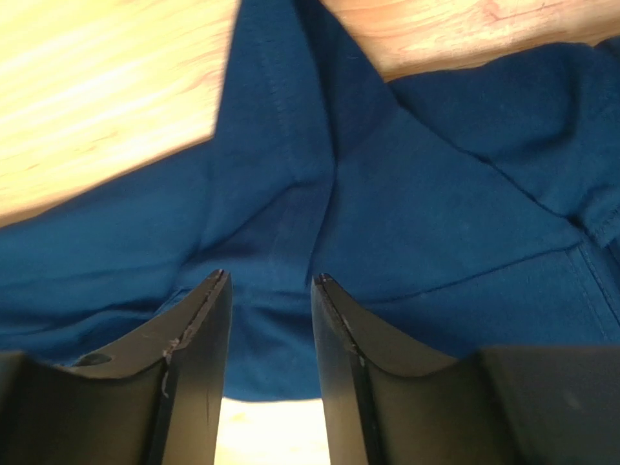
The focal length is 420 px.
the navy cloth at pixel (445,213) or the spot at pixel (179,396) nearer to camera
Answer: The spot at pixel (179,396) is in front.
